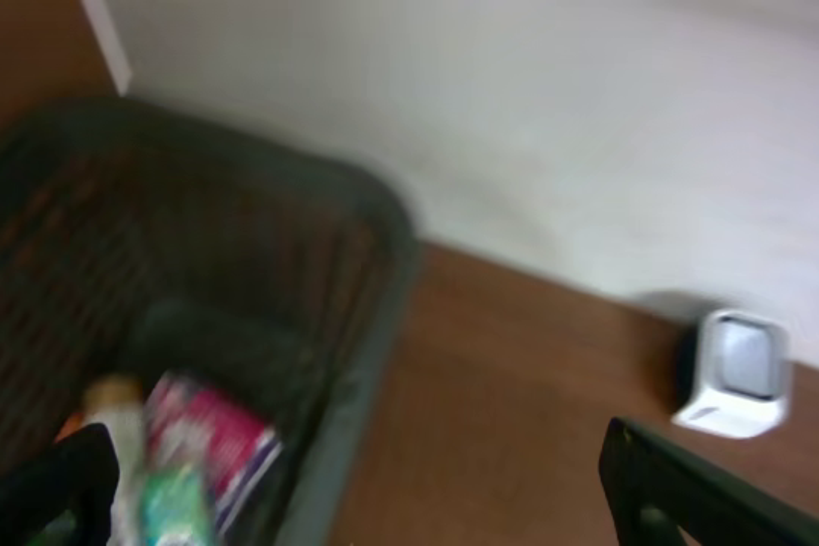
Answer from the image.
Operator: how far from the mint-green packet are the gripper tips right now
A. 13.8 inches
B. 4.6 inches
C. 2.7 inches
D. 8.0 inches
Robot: A. 13.8 inches
